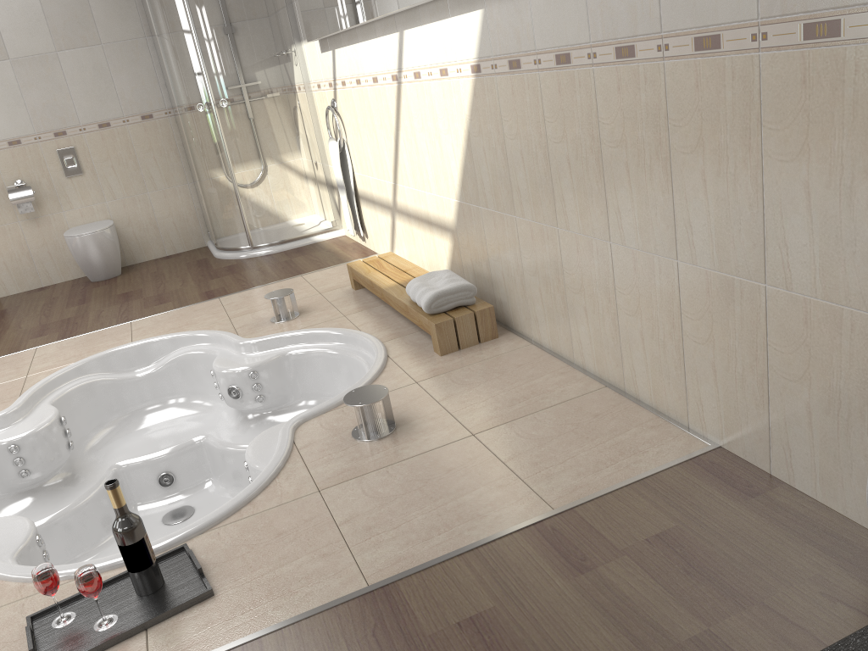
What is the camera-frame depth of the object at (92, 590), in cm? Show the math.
Opposite edges: (82, 565), (108, 629)
Real size parallel to the image plane ≈ 16.0 cm
Apparent size = √((108 - 82)² + (629 - 565)²) = 69 px
Focal length ≈ 750 px
Depth = focal length · real size / apparent size = 750 · 16.0 / 69 = 173.9 cm
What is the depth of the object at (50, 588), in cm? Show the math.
Opposite edges: (39, 564), (66, 626)
Real size parallel to the image plane ≈ 16.0 cm
Apparent size = √((66 - 39)² + (626 - 564)²) = 68 px
Depth = focal length · real size / apparent size = 750 · 16.0 / 68 = 176.5 cm
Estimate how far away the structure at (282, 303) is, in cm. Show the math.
Opposite edges: (277, 289), (287, 320)
Real size parallel to the image plane ≈ 16.5 cm
Apparent size = √((287 - 277)² + (320 - 289)²) = 33 px
Depth = focal length · real size / apparent size = 750 · 16.5 / 33 = 375.0 cm
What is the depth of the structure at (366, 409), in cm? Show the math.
Opposite edges: (364, 385), (375, 440)
Real size parallel to the image plane ≈ 18.3 cm
Apparent size = √((375 - 364)² + (440 - 385)²) = 56 px
Depth = focal length · real size / apparent size = 750 · 18.3 / 56 = 245.1 cm
